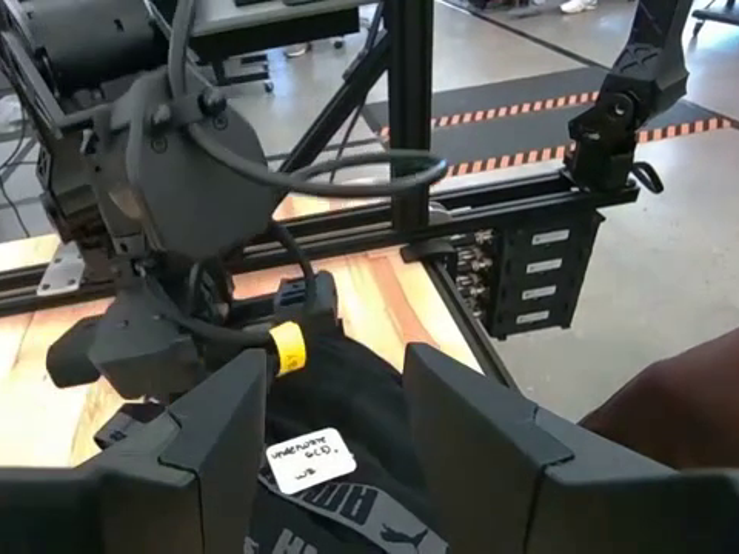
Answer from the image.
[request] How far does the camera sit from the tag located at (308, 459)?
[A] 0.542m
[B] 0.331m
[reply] B
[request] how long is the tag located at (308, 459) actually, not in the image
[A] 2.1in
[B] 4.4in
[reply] A
